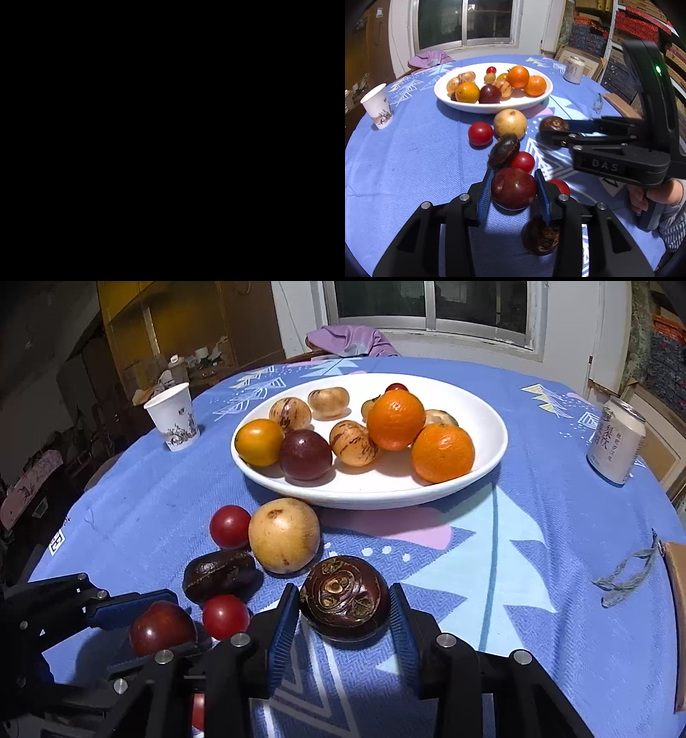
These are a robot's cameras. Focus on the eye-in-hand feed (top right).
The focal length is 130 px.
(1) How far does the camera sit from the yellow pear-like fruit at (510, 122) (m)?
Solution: 0.162
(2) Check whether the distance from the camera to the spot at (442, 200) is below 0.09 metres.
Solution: no
